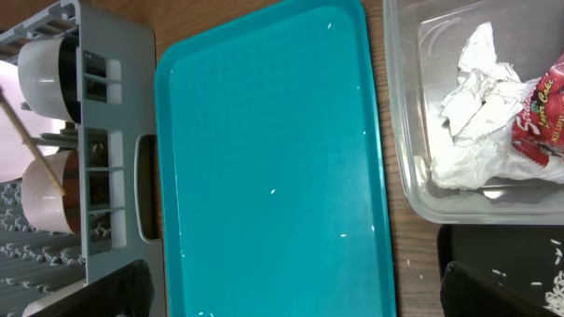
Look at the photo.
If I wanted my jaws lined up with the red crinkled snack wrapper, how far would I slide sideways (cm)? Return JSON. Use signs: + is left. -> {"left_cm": -17.2}
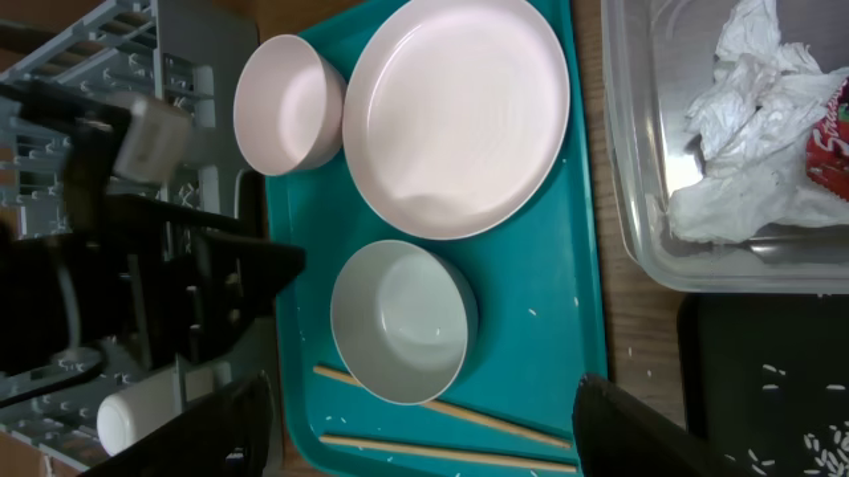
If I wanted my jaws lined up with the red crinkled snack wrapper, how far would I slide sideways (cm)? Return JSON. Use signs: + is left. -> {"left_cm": -17.6}
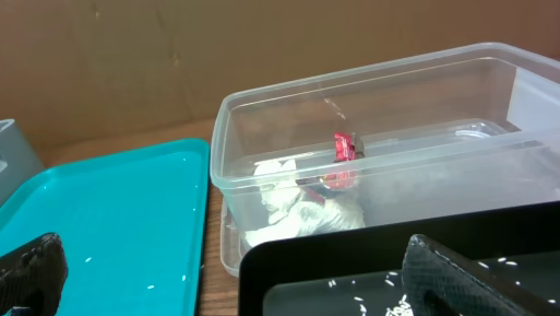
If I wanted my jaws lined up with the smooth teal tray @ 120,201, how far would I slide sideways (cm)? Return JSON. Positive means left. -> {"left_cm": 15.1}
